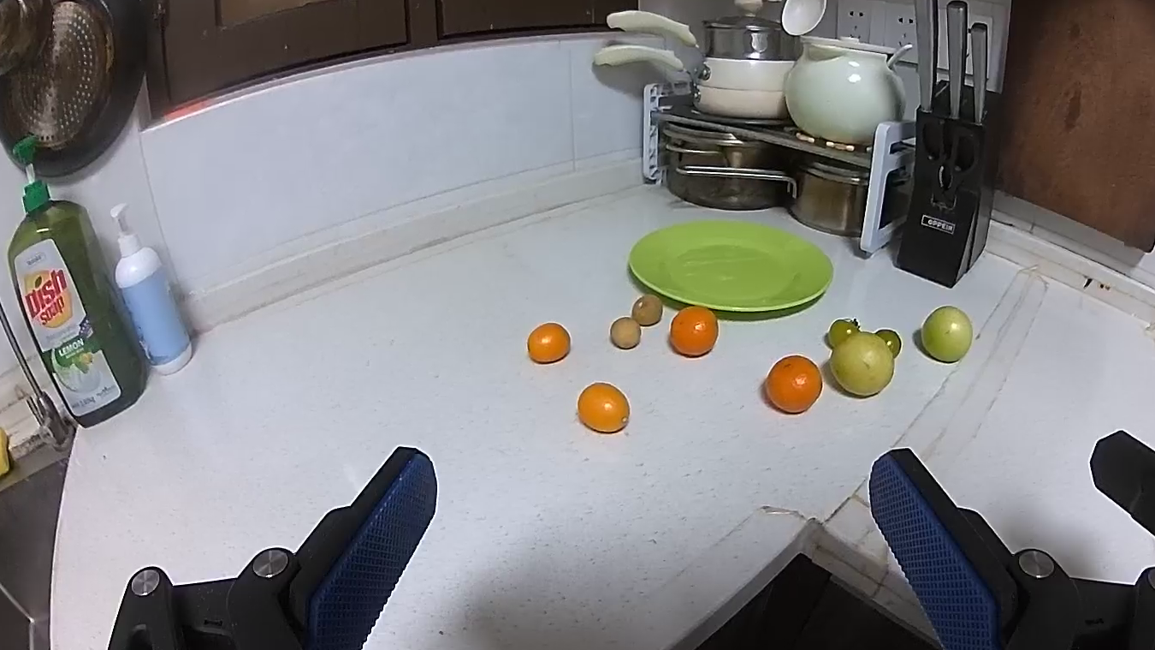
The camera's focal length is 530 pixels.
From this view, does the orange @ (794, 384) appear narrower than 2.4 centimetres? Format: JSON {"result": false}
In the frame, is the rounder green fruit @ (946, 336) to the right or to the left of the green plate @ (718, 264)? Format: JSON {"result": "right"}
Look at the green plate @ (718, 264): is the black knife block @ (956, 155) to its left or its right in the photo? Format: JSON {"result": "right"}
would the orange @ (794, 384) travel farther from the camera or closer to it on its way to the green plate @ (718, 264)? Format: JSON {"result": "farther"}
